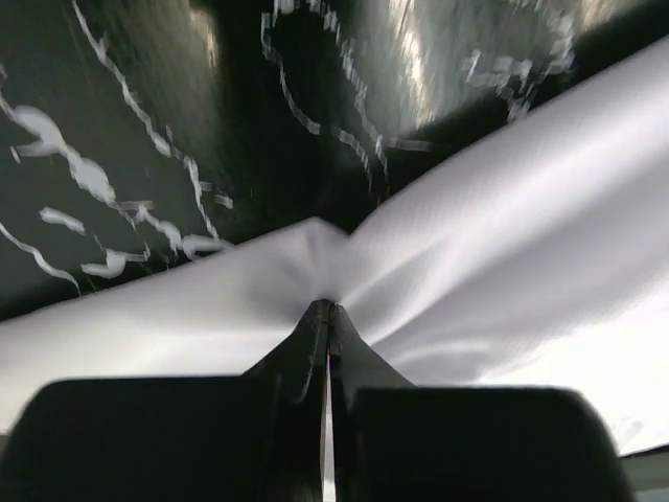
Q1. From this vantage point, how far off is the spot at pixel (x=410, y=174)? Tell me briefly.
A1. Depth: 115 mm.

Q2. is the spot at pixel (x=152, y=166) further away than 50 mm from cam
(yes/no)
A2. Yes.

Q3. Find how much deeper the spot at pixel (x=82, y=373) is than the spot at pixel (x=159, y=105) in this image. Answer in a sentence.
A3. I'd say 65 mm.

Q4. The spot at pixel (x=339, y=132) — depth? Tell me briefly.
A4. Looks like 104 mm.

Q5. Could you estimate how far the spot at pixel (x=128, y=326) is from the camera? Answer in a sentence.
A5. It's 147 mm away.

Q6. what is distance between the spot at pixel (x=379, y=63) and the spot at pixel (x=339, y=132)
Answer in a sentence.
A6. That's roughly 19 mm.

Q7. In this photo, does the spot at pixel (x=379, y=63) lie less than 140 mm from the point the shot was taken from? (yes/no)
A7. Yes.

